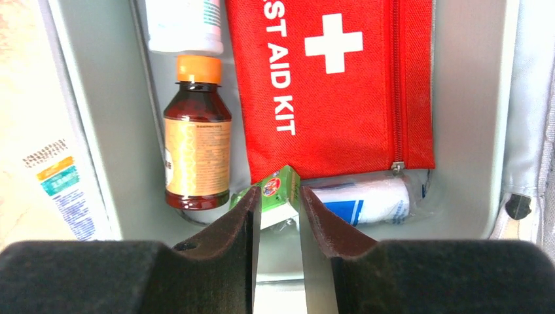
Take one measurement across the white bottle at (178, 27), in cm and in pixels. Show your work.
Physical size: about 4.2 cm
Endpoints: (147, 27), (220, 27)
Size in pixels = 220 - 147 = 73 px
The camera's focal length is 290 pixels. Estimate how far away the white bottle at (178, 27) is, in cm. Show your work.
Distance from the camera = focal length * physical size / size in pixels = 290 * 4.2 / 73 = 16.7 cm
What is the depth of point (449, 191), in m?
0.190
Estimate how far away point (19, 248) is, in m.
0.034
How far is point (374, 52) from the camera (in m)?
0.183
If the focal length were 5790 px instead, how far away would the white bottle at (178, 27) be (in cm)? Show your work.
Distance from the camera = focal length * physical size / size in pixels = 5790 * 4.2 / 73 = 333.1 cm
